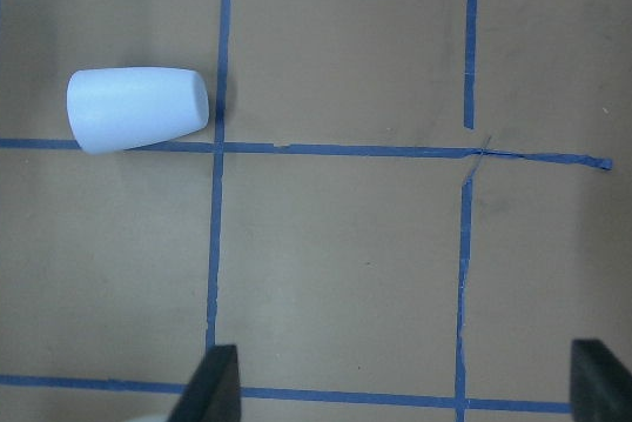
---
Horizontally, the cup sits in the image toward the left.
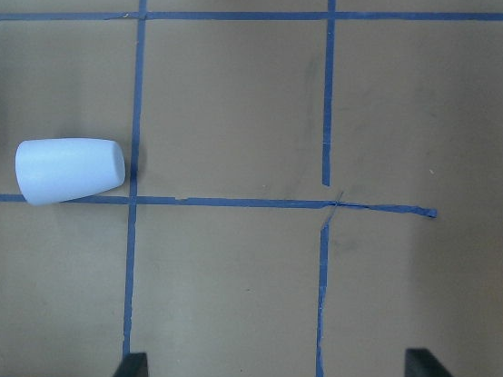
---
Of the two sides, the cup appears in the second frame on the left.
